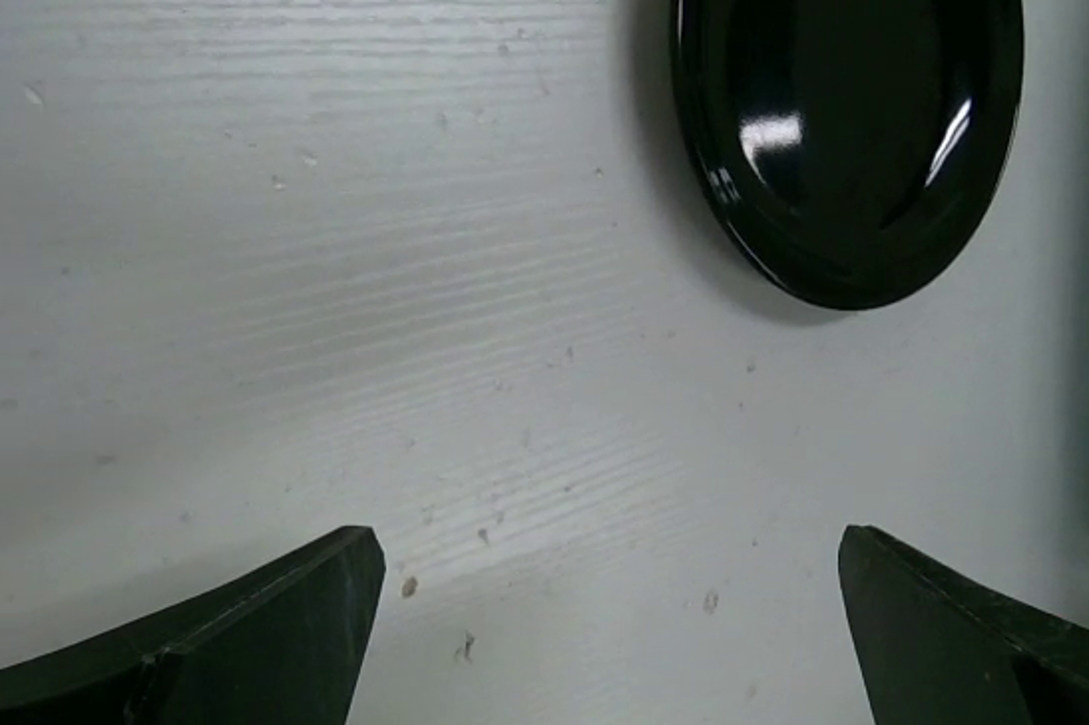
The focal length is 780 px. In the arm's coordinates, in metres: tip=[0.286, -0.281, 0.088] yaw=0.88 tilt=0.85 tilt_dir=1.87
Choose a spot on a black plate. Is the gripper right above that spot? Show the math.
Black plate: at (851, 108)
Going straight down, the gripper lands at: (465, 466)
Error right in the picture: about 0.131 m
Error up in the picture: about 0.105 m
Picture right, in the arm's axes = (cos(yaw), sin(yaw)) = (cos(0.88), sin(0.88)) = (0.637, 0.771)
Picture up, in the arm's axes = (-sin(yaw), cos(yaw)) = (-0.771, 0.637)
Move = error right * picture right + error up * picture up = 0.131 * (0.637, 0.771) + 0.105 * (-0.771, 0.637) = (0.002, 0.168) m
New position = tip + move = (0.286, -0.281) + (0.002, 0.168) = (0.288, -0.113) m
Length of the move = sqrt(0.002^2 + 0.168^2) = 0.168 m
Lined up (within 0.02 m)? 0.168 >= 0.02, so no
